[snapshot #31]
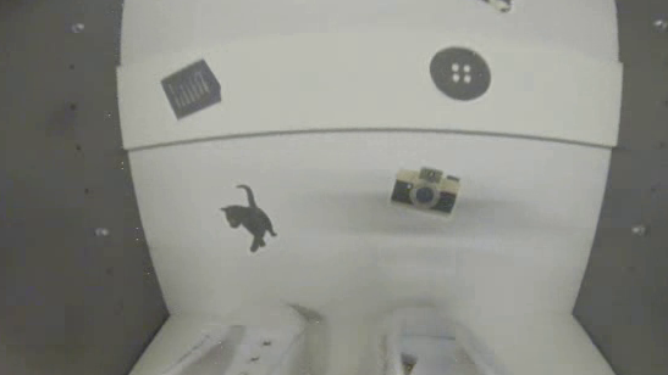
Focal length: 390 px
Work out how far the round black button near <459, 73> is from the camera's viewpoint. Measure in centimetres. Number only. 21.8
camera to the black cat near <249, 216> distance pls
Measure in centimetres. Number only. 25.2
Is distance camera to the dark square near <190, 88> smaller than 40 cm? yes
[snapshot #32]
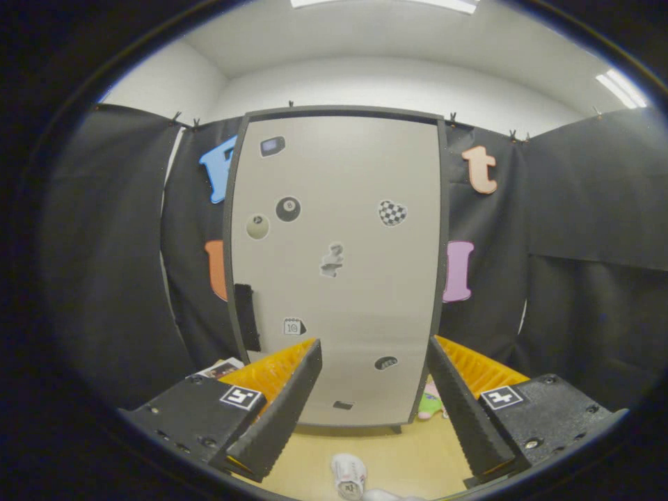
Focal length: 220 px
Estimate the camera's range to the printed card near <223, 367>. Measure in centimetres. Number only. 69.0
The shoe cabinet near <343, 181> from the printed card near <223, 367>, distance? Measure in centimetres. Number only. 88.0
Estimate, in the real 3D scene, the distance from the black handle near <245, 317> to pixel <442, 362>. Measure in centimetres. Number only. 35.5
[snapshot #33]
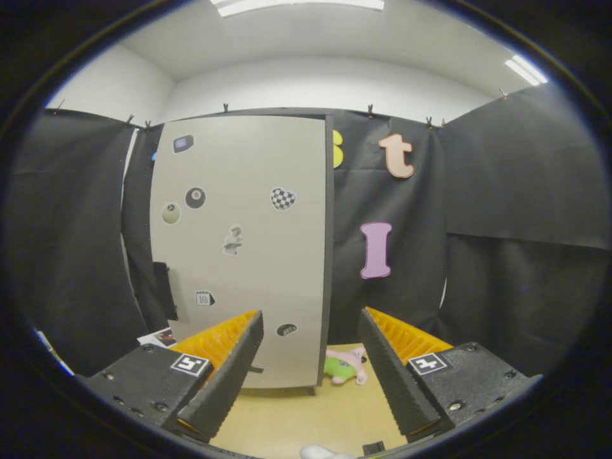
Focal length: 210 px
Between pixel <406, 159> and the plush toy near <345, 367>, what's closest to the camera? plush toy near <345, 367>
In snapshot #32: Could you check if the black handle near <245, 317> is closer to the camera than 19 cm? no
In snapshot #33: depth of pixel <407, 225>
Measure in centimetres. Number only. 98.2
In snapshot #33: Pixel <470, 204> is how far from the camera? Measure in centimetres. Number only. 79.3
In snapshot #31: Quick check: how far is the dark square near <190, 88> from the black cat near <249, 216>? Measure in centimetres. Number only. 10.5
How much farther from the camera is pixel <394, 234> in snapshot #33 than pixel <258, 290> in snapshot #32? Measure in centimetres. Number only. 61.3
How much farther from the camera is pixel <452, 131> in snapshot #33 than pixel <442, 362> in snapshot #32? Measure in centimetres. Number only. 71.8
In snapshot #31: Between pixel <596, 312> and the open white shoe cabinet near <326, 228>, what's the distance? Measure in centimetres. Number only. 20.1
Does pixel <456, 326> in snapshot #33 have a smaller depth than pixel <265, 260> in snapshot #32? no
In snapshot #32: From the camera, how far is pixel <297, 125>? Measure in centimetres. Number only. 33.9
